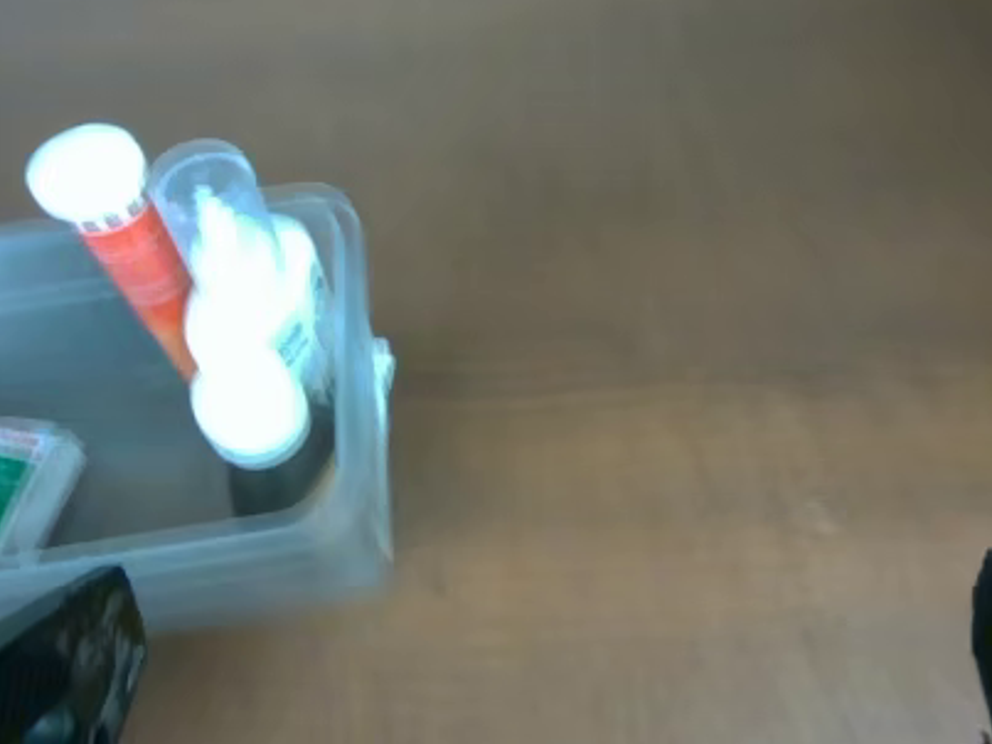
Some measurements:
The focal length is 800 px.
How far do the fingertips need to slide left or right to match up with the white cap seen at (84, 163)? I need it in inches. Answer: 5.5 inches to the left
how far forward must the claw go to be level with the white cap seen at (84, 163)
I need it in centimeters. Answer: 17.7 centimeters
